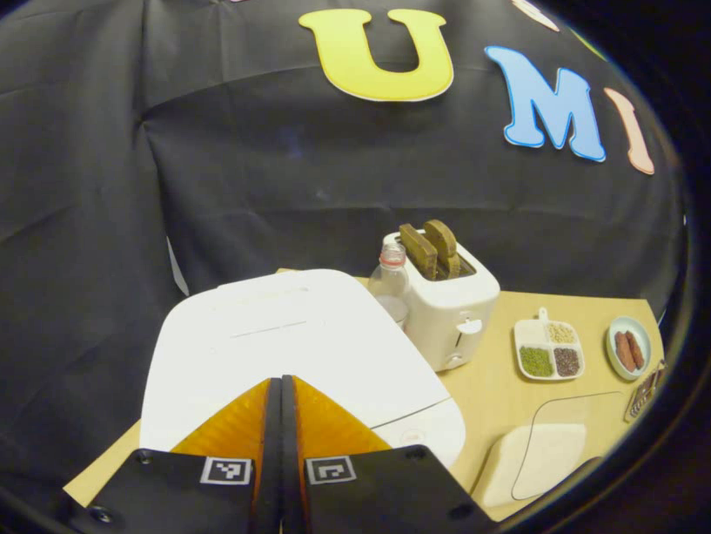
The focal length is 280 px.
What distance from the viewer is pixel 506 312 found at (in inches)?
22.28

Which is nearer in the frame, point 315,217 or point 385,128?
point 385,128

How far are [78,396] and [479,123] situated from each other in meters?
1.25

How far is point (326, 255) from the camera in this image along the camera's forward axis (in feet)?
2.58

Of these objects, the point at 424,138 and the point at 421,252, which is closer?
the point at 421,252

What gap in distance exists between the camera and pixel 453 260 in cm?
43.0

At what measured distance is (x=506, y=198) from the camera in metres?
0.62

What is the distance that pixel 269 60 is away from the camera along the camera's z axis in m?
0.47

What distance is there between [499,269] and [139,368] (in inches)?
43.11

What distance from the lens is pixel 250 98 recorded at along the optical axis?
20.92 inches

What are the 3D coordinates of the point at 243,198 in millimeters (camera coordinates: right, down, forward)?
(-303, -219, 700)

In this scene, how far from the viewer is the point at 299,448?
0.270 feet

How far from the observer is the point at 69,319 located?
1.225 ft

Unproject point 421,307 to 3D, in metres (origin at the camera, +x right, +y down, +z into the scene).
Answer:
(0.098, 0.065, 0.393)

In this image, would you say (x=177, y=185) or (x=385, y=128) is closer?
(x=385, y=128)

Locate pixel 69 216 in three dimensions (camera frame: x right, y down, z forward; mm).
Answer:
(-640, -135, 369)

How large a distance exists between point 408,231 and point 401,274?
0.12m

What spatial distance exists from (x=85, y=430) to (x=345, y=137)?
112.0cm

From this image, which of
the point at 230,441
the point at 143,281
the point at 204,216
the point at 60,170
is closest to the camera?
the point at 230,441

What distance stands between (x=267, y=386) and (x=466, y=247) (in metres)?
0.69

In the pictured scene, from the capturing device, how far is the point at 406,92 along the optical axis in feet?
1.64

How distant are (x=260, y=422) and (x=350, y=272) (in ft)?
2.34

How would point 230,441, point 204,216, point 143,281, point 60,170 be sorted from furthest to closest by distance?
point 204,216 → point 143,281 → point 60,170 → point 230,441
